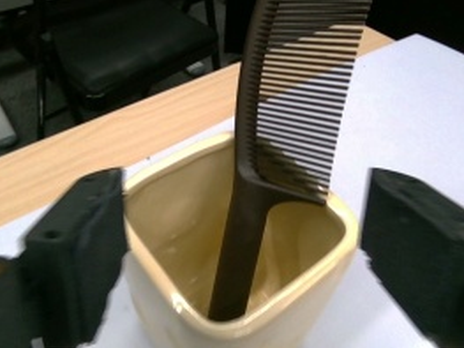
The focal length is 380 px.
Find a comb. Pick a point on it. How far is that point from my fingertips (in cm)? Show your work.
Where the fingertips would meet: pixel (253, 201), depth ≈ 11.2 cm
Comb: pixel (307, 20), depth ≈ 14.2 cm
Ahead = object depth − fingertip depth = 14.2 − 11.2 = 3.0 cm
Right of the fingertips ≈ 2.3 cm
Down from the fingertips ≈ -6.7 cm
Distance = √(ahead² + right² + down²) = √(3.0² + 2.3² + (-6.7)²) = 7.7 cm
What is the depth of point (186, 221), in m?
0.203
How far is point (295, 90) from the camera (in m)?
0.154
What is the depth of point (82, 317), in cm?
7.4
